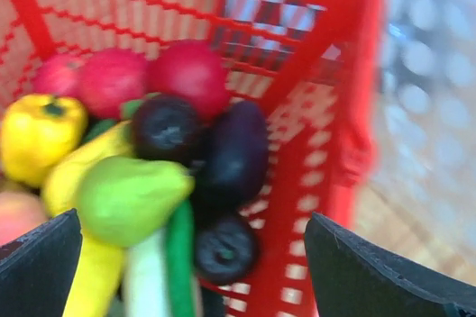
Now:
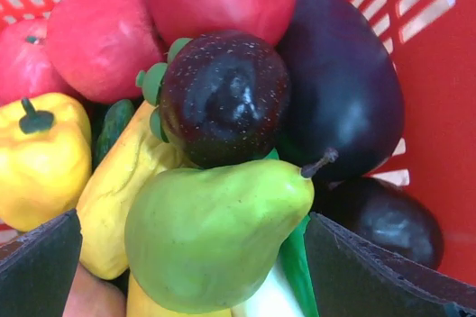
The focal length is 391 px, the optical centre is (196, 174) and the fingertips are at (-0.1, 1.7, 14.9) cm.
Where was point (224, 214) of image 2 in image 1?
[137, 179]
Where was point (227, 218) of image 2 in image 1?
[138, 182]
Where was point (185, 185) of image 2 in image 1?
[124, 162]
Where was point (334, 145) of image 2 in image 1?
[218, 178]
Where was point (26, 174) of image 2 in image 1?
[34, 136]
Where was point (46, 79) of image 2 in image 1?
[70, 90]
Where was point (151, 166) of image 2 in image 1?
[111, 155]
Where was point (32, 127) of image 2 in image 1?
[50, 112]
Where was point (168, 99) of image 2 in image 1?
[135, 118]
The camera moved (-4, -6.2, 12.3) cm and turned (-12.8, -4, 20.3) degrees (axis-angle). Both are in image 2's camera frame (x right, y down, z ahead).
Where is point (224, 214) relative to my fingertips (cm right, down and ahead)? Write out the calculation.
Same point in image 1: (137, 179)
Lens distortion: small
Corrected for the turn = (137, 179) rotated by (12.8, 4, -20.3) degrees = (153, 108)
Shift in y = 108 - 214 = -106 px
Pixels from centre = 108 - 174 = -66 px
Depth = (focal length × move down - pixels from centre × move ahead) / shift = (391 × (-6.2) - (-66) × 12.3) / (-106) = (-2424.2 - (-811.8)) / (-106) = -1612.4 / (-106) = 15.2 cm
Right of the camera = (x - centre x) × depth / focal length = (224 - 196) × 15.2 / 391 = 1.1 cm
Down from the camera = (y - centre y) × depth / focal length = (214 - 174) × 15.2 / 391 = 1.6 cm
From the fingertips = (right, down, depth) - fingertips = (1.1, 1.6, 15.2) - (-0.1, 1.7, 14.9) = (1.2, -0.1, 0.3) cm
Between the fingers? yes
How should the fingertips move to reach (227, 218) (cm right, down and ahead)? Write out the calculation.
Same point in image 1: (138, 182)
Lens distortion: small
Corrected for the turn = (138, 182) rotated by (12.8, 4, -20.3) degrees = (155, 111)
Shift in y = 111 - 218 = -107 px
Pixels from centre = 111 - 174 = -63 px
Depth = (focal length × move down - pixels from centre × move ahead) / shift = (391 × (-6.2) - (-63) × 12.3) / (-107) = (-2424.2 - (-774.9)) / (-107) = -1649.3 / (-107) = 15.4 cm
Right of the camera = (x - centre x) × depth / focal length = (227 - 196) × 15.4 / 391 = 1.2 cm
Down from the camera = (y - centre y) × depth / focal length = (218 - 174) × 15.4 / 391 = 1.7 cm
From the fingertips = (right, down, depth) - fingertips = (1.2, 1.7, 15.4) - (-0.1, 1.7, 14.9) = (1.3, 0.0, 0.5) cm
Between the fingers? yes
